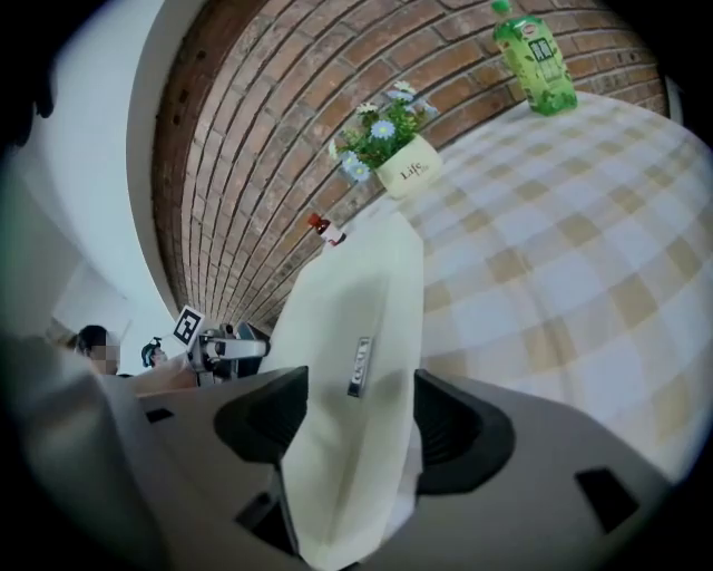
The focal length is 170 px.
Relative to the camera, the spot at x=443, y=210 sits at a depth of 0.202 m.
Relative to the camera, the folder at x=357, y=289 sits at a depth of 0.155 m.
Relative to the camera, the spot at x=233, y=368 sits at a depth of 0.246 m.
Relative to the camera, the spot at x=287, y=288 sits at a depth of 0.752 m.
